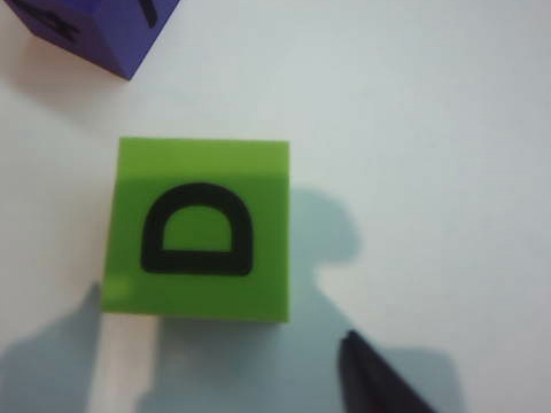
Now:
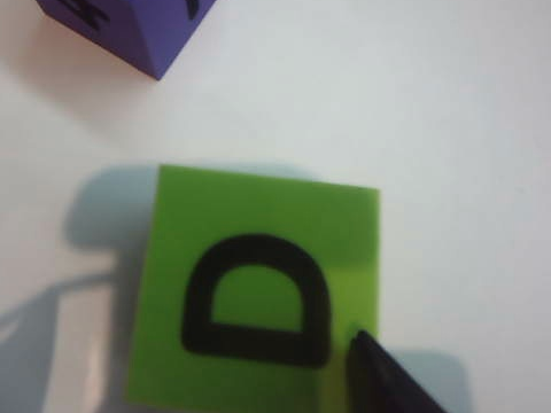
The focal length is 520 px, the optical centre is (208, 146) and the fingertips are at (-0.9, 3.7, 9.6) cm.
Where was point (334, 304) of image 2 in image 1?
[255, 228]
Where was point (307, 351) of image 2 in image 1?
[236, 265]
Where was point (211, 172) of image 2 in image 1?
[159, 140]
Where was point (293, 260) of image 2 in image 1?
[223, 200]
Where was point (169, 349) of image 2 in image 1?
[132, 273]
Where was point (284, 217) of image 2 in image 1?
[216, 168]
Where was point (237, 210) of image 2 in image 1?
[179, 166]
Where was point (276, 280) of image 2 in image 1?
[211, 215]
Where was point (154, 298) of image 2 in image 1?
[119, 238]
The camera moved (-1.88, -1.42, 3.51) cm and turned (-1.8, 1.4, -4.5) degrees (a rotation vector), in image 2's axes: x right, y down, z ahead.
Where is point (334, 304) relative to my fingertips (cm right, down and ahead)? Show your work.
In image 1: (255, 228)
Lens distortion: small
Without the rotation = (255, 228) rotated by (1.8, -1.4, 4.5) degrees = (236, 214)
Disparity in x = 236 - 334 = -98 px
Pixels from centre = 236 - 208 = 28 px
Depth = (focal length * move right - pixels from centre * move ahead) / disparity = (520 * (-1.88) - 28 * 3.51) / (-98) = (-977.6 - 98.28) / (-98) = -1075.88 / (-98) = 11.0 cm
Right of the camera = (x - centre x) * depth / focal length = (334 - 208) * 11.0 / 520 = 2.7 cm
Down from the camera = (y - centre y) * depth / focal length = (304 - 146) * 11.0 / 520 = 3.3 cm
Offset = (right, down, depth) - fingertips = (2.7, 3.3, 11.0) - (-0.9, 3.7, 9.6) = (3.6, -0.4, 1.4) cm
Is that point where the fingertips would close? maybe
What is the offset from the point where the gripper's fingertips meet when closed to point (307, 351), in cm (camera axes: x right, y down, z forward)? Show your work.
In image 1: (236, 265)
Lens distortion: small
Without the rotation = (236, 265) rotated by (1.8, -1.4, 4.5) degrees = (214, 249)
Disparity in y = 249 - 351 = -102 px
Pixels from centre = 249 - 146 = 103 px
Depth = (focal length * move down - pixels from centre * move ahead) / disparity = (520 * (-1.42) - 103 * 3.51) / (-102) = (-738.4 - 361.53) / (-102) = -1099.93 / (-102) = 10.8 cm
Right of the camera = (x - centre x) * depth / focal length = (307 - 208) * 10.8 / 520 = 2.1 cm
Down from the camera = (y - centre y) * depth / focal length = (351 - 146) * 10.8 / 520 = 4.3 cm
Offset = (right, down, depth) - fingertips = (2.1, 4.3, 10.8) - (-0.9, 3.7, 9.6) = (3.0, 0.6, 1.2) cm
Is that point where the fingertips would close? maybe
